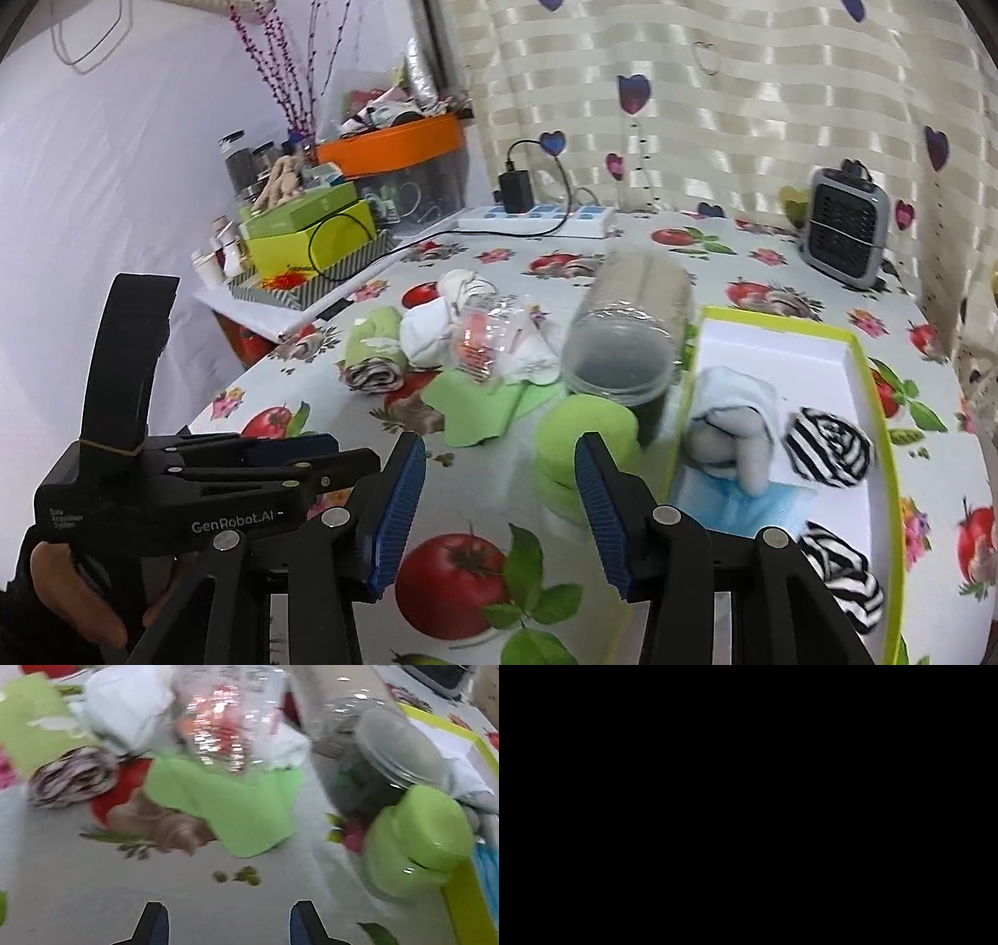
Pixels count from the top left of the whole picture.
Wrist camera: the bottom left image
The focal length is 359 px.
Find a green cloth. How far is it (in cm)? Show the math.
Position in the image: (227, 799)
Edges: (150, 798), (291, 814)
Span in pixels = √((291 − 150)² + (814 − 798)²) = 142 px
Real span ≈ 8.6 cm
Depth = focal length × real span ÷ span in pixels = 359 × 8.6 ÷ 142 = 21.7 cm
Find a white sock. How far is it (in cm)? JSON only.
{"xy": [125, 701], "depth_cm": 20.0}
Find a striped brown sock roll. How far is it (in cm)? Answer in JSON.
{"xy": [74, 775], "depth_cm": 17.6}
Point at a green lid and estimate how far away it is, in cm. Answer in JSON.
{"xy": [419, 845], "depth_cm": 16.6}
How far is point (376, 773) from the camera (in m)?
0.203
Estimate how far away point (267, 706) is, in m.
0.222
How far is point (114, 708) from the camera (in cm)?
19.7
